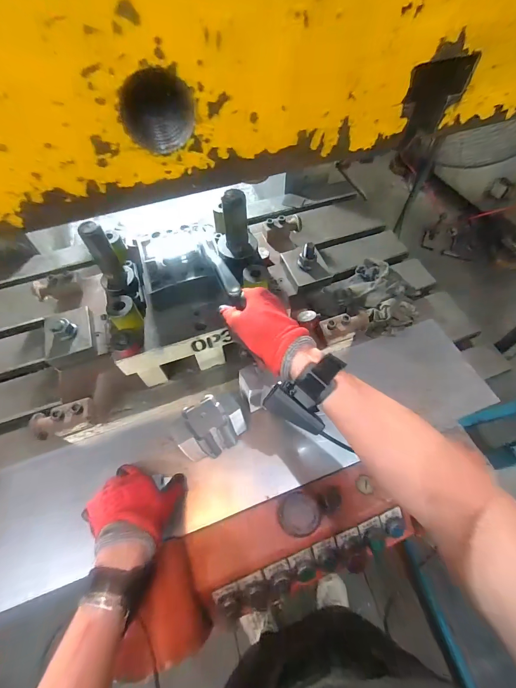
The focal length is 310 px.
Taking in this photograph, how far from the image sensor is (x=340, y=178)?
0.94 meters

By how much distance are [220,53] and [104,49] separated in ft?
0.14

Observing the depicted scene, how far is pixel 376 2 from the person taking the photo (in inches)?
5.04

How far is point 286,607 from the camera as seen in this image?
102.5 cm

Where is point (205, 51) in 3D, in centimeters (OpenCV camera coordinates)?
(-2.1, -11.6, 12.2)

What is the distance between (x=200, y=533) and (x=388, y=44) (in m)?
0.55

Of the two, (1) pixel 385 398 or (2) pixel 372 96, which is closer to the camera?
(2) pixel 372 96

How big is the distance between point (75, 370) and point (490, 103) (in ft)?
2.09

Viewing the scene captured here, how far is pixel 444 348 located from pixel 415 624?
1014 mm

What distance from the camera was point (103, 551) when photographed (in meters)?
0.36

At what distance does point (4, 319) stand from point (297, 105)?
975 millimetres

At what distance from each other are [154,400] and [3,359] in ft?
1.16

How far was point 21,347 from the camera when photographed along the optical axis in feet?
2.10

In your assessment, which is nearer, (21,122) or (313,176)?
(21,122)

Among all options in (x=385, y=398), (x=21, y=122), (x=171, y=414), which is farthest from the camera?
(x=171, y=414)

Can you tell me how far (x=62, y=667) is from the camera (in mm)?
284

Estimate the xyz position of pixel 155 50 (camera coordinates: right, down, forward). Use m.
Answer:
(-0.039, -0.111, 0.116)

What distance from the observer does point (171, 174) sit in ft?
0.51

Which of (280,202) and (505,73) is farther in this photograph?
(280,202)

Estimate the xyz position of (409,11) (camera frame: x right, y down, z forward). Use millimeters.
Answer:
(66, -146, 135)

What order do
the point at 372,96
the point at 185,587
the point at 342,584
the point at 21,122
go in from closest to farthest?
the point at 21,122, the point at 372,96, the point at 185,587, the point at 342,584

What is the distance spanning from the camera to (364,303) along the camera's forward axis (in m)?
0.65

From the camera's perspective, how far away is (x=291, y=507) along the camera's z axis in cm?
46.1
